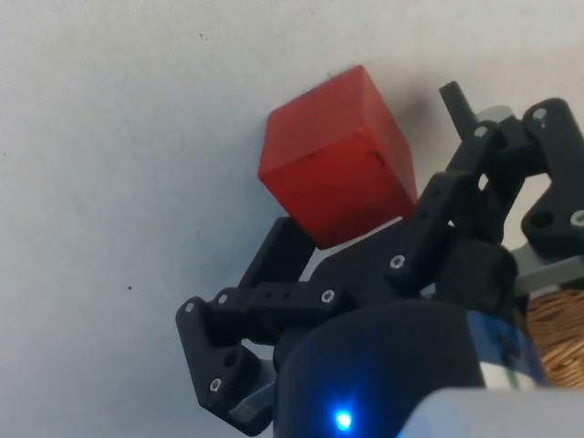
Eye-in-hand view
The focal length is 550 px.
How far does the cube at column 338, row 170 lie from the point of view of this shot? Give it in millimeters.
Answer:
202 millimeters
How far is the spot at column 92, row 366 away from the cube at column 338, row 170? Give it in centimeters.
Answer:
24.6 centimeters
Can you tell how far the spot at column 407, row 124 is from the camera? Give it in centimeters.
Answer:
26.4 centimeters
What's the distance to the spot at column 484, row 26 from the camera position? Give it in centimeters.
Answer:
23.7 centimeters
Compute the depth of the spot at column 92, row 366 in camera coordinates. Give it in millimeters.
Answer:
365 millimeters
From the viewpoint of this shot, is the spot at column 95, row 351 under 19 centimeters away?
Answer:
No
